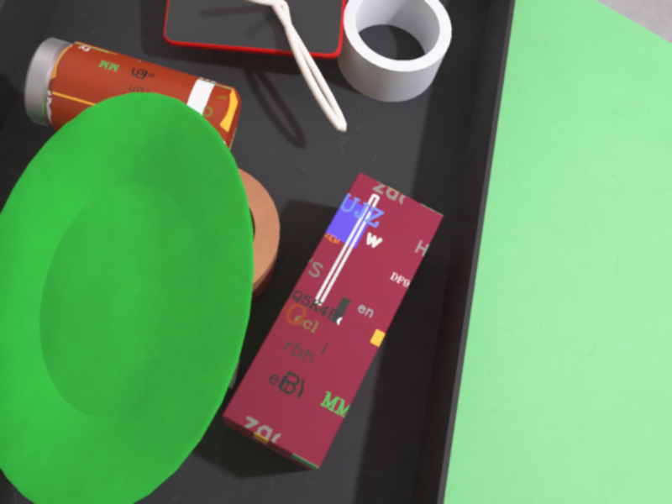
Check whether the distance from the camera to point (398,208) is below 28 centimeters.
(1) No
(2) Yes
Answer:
1
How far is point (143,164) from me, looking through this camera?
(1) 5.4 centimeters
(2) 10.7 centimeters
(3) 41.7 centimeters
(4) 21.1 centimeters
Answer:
3
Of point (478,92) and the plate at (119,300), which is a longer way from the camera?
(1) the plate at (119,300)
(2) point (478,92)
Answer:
2
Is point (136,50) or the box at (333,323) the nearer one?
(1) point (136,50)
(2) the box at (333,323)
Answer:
2
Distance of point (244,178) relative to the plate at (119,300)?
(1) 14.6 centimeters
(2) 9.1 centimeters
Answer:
1
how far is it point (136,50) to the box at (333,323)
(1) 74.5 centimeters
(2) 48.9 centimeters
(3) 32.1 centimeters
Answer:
3
